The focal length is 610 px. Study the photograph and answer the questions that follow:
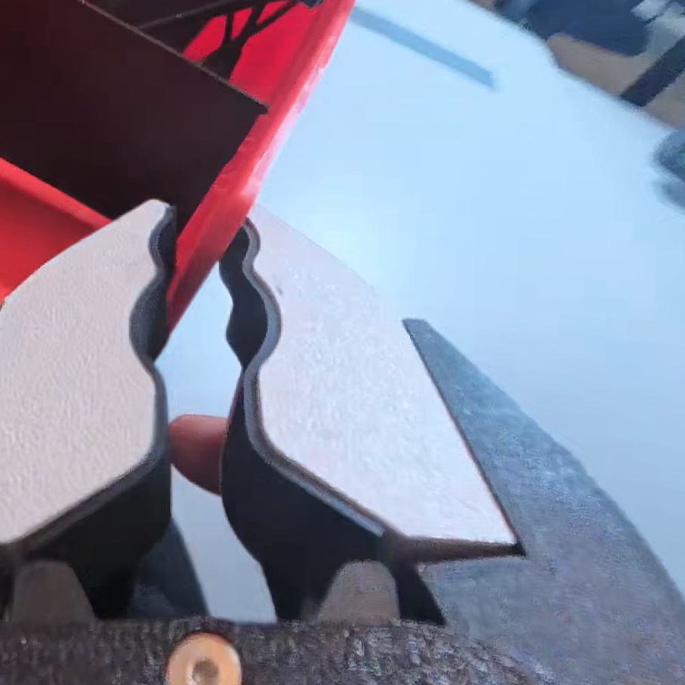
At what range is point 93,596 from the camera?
0.165 metres

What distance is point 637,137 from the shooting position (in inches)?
28.68

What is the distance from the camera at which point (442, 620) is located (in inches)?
2.58

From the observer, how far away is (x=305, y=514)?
72 millimetres

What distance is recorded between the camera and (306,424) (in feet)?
0.260

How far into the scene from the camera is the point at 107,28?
15.9cm

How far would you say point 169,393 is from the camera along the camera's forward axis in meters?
0.233

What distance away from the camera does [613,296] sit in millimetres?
470

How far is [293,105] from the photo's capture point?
14.6 centimetres
